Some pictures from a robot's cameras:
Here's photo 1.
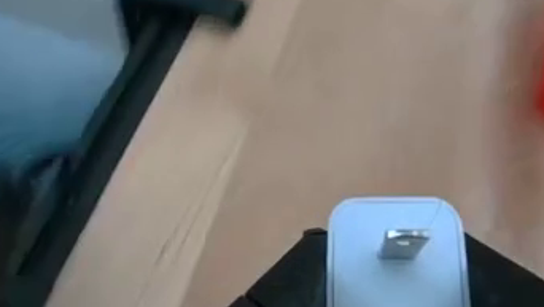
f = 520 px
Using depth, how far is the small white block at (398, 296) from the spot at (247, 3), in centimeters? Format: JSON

{"answer_cm": 21}

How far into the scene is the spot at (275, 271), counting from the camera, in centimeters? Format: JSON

{"answer_cm": 8}

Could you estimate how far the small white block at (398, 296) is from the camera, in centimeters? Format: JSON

{"answer_cm": 9}

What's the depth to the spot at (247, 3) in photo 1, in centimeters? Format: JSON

{"answer_cm": 27}

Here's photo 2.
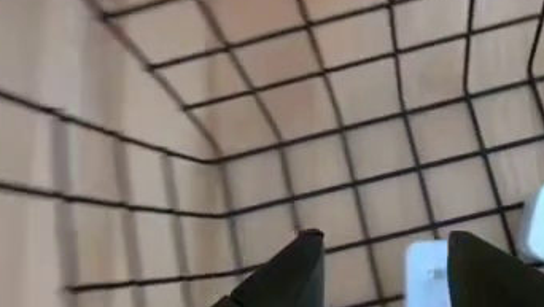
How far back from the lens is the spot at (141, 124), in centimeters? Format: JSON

{"answer_cm": 25}

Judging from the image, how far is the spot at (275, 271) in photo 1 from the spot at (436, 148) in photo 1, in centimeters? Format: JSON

{"answer_cm": 17}

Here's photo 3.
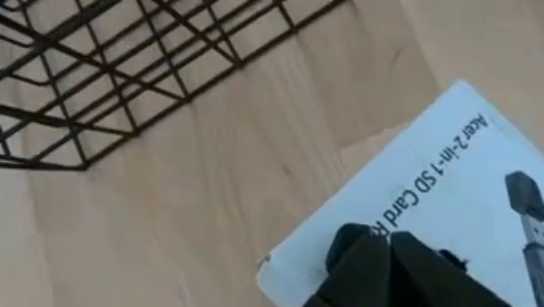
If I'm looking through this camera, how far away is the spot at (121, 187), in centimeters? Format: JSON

{"answer_cm": 24}

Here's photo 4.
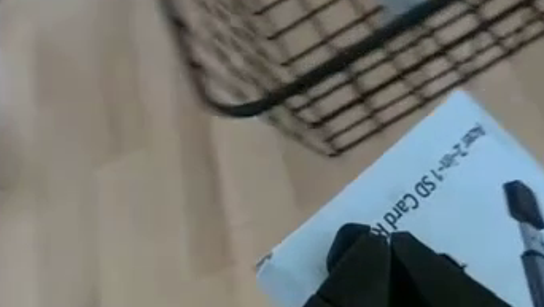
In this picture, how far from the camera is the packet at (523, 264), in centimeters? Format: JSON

{"answer_cm": 11}

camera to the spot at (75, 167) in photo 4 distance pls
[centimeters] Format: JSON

{"answer_cm": 38}

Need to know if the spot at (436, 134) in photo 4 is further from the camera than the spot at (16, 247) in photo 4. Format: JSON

{"answer": false}

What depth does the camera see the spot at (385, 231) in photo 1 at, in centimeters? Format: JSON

{"answer_cm": 9}

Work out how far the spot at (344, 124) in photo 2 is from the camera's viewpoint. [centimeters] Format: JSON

{"answer_cm": 23}

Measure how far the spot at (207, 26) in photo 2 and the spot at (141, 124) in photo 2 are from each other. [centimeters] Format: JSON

{"answer_cm": 6}

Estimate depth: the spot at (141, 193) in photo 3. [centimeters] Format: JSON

{"answer_cm": 23}

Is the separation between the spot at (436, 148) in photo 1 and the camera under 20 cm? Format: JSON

{"answer": false}

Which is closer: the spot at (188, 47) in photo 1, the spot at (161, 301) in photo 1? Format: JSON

{"answer": "spot at (161, 301) in photo 1"}

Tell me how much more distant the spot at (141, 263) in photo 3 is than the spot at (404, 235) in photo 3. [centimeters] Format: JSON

{"answer_cm": 13}

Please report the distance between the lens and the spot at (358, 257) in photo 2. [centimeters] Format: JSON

{"answer_cm": 22}

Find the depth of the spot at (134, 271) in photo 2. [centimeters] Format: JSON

{"answer_cm": 24}

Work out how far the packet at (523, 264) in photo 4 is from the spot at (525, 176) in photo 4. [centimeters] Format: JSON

{"answer_cm": 2}

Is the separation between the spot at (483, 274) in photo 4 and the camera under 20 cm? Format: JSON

{"answer": true}

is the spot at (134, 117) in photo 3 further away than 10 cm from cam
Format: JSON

{"answer": true}

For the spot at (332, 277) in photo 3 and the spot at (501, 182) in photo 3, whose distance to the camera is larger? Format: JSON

{"answer": "spot at (501, 182) in photo 3"}

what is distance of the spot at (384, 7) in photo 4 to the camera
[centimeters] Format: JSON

{"answer_cm": 33}

